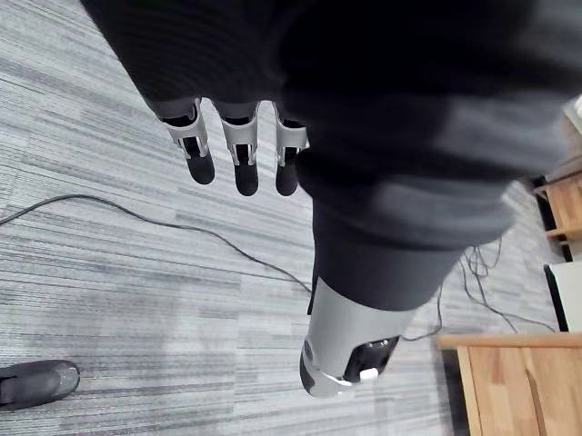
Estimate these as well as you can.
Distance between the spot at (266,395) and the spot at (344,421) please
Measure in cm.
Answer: About 26.5 centimetres.
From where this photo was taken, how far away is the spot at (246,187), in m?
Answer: About 0.187 metres.
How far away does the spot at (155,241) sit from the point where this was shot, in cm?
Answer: About 62.2 centimetres.
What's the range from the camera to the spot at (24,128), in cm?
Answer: About 55.3 centimetres.
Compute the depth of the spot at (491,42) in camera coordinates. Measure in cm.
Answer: About 4.5 centimetres.
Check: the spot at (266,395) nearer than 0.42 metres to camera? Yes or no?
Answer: No.
